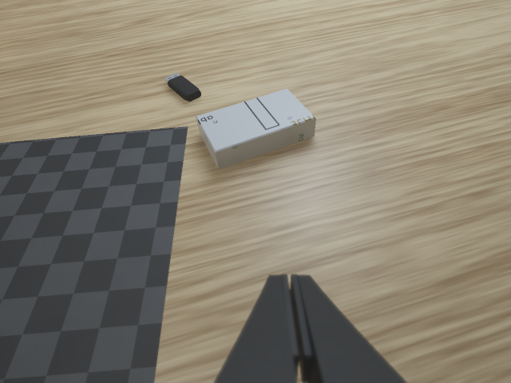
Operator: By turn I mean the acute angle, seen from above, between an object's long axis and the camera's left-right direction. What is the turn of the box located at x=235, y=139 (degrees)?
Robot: about 24°
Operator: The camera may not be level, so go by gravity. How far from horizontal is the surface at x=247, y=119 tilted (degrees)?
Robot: about 0°
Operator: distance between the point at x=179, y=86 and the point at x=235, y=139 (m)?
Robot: about 0.105 m
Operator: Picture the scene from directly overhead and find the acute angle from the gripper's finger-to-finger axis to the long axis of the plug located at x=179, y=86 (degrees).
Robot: about 53°
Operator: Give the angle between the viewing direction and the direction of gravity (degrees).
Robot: about 41°
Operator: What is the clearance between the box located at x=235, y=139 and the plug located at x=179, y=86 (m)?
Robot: about 0.047 m
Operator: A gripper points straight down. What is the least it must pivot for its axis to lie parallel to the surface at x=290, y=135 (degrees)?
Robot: about 0°
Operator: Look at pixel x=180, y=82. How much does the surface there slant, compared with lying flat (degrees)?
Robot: about 0°
